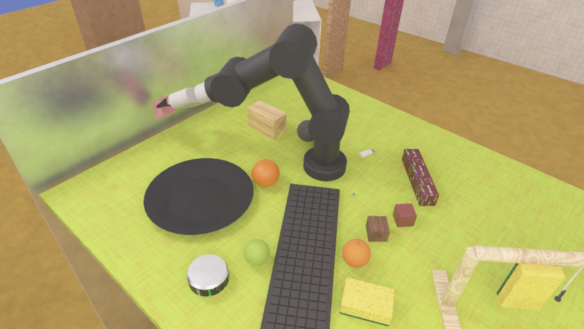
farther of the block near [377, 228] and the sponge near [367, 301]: the block
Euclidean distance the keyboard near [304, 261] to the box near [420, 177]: 39.2 centimetres
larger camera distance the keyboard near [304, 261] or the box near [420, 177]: the box
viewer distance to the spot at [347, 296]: 79.6 centimetres
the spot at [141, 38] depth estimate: 107.8 centimetres
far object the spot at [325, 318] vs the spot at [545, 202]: the spot at [545, 202]
